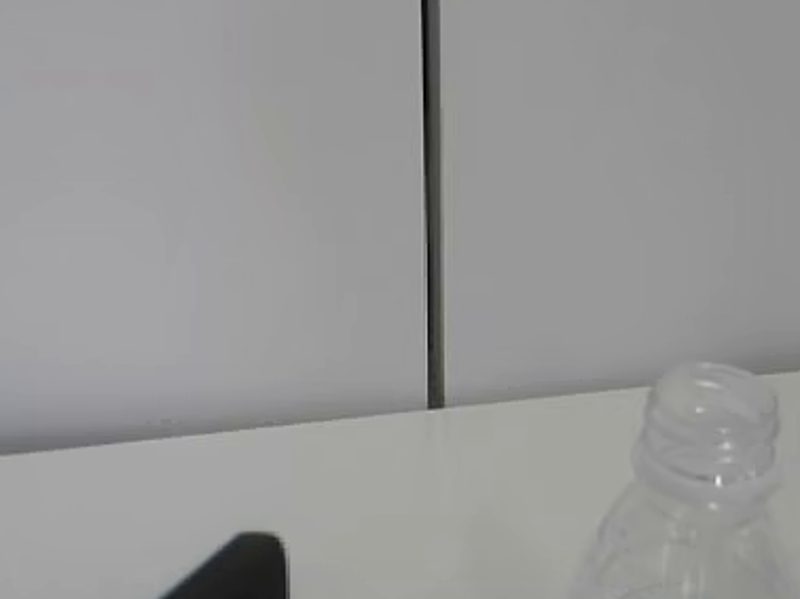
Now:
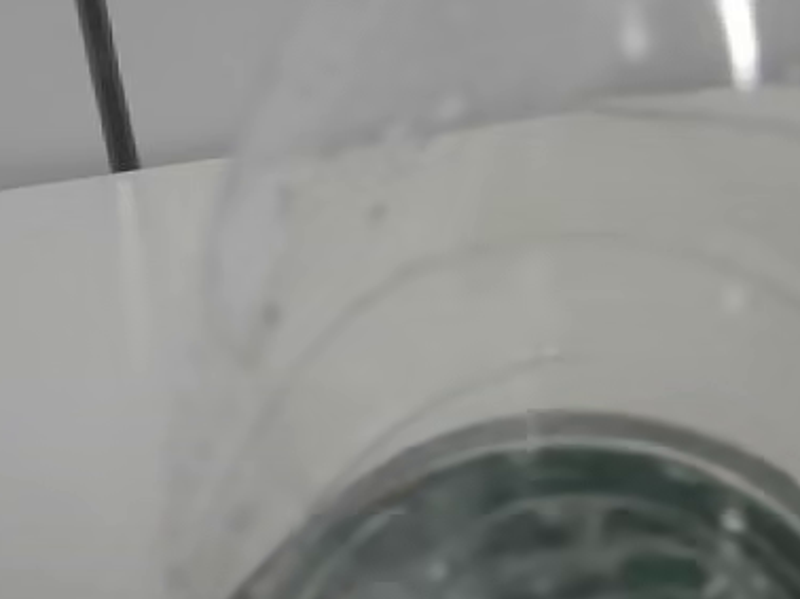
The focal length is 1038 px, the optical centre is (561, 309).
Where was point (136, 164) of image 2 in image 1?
[443, 403]
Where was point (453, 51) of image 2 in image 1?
[641, 341]
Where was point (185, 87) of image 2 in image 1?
[477, 361]
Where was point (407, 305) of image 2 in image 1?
[599, 514]
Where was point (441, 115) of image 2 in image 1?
[629, 380]
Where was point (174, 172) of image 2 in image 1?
[466, 413]
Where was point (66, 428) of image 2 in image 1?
[418, 569]
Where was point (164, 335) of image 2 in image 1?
[465, 520]
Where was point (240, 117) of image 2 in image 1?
[505, 378]
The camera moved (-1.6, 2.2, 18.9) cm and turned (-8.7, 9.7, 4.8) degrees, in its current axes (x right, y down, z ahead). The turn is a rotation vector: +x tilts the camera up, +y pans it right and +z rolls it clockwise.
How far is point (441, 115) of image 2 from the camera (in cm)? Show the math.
Match in image 1: (629, 380)
Lens distortion: small
Corrected for the turn = (629, 380) rotated by (8.7, -9.7, -4.8) degrees = (452, 223)
Shift in y = 223 − 115 = 108 px
Pixels from centre = 223 − 309 = -86 px
Depth = (focal length × move down − pixels from centre × move ahead) / shift = (1038 × 2.2 − (-86) × 18.9) / 108 = (2283.6 − (-1625.4)) / 108 = 3909 / 108 = 36.2 cm
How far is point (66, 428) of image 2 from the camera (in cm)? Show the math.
Match in image 1: (418, 569)
Lens distortion: small
Corrected for the turn = (418, 569) rotated by (8.7, -9.7, -4.8) degrees = (256, 431)
Shift in x = 256 − 66 = 190 px
Pixels from centre = 256 − 561 = -305 px
Depth = (focal length × move right − pixels from centre × move ahead) / shift = (1038 × (-1.6) − (-305) × 18.9) / 190 = (-1660.8 − (-5764.5)) / 190 = 4103.7 / 190 = 21.6 cm
